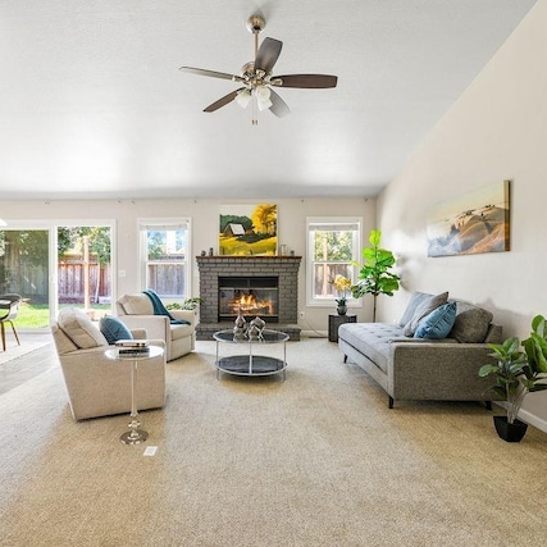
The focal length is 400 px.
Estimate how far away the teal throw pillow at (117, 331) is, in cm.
369.3
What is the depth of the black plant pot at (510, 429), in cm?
282.4
